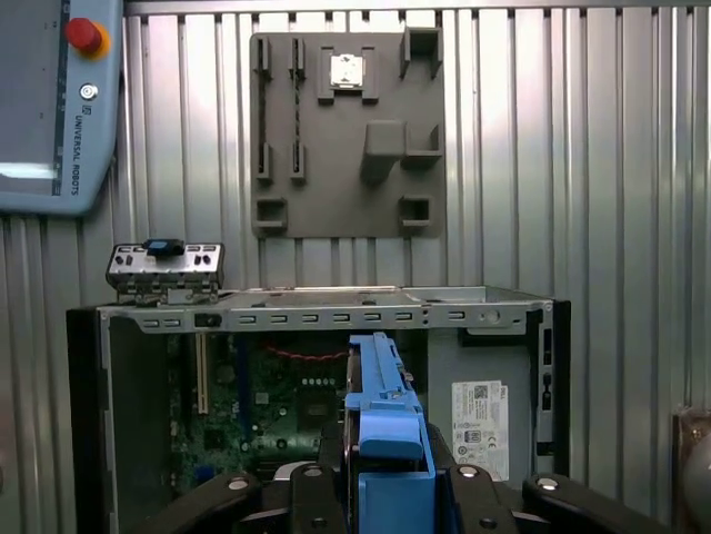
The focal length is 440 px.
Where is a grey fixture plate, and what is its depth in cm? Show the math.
Pixel: (346, 134)
Edge pixels: (346, 32), (348, 236)
Size in pixels = sqrt((348 - 346)**2 + (236 - 32)**2) = 204 px
True size ~ 21.6 cm
Distance from the camera = focal length * true size / size in pixels = 440 * 21.6 / 204 = 46.6 cm
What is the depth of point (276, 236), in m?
0.47
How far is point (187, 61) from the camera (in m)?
0.47
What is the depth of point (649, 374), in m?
0.49
